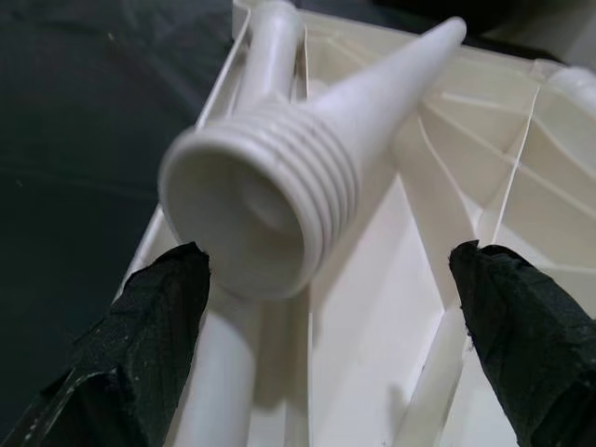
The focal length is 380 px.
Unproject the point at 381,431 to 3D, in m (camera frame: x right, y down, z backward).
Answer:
(0.026, 0.071, -0.124)

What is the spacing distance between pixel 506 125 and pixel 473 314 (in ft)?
0.785

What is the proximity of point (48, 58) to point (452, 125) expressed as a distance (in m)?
0.305

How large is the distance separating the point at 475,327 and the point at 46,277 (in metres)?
0.155

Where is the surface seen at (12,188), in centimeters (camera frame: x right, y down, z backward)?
(-14.1, -1.5, -17.9)

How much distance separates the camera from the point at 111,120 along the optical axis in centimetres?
24.0

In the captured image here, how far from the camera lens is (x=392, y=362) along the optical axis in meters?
0.145

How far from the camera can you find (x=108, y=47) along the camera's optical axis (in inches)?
12.74

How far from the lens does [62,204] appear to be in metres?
0.178

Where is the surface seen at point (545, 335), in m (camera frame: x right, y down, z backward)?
(0.043, 0.021, -0.066)

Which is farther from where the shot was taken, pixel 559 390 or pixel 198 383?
pixel 198 383

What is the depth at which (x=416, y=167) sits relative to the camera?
23.4 centimetres

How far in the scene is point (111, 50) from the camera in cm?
32.0

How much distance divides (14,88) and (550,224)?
342mm

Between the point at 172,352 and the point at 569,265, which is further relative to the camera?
the point at 569,265

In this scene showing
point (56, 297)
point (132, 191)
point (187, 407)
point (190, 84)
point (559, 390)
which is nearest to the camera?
point (559, 390)

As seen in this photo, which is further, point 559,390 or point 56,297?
point 56,297

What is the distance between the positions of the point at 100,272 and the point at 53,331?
29 millimetres

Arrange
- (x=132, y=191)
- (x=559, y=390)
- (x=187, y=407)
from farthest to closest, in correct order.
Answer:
(x=132, y=191), (x=187, y=407), (x=559, y=390)

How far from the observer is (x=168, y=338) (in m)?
0.074

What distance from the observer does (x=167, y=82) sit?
0.296 metres

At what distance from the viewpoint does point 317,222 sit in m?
0.085

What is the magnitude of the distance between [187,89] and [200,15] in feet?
0.681
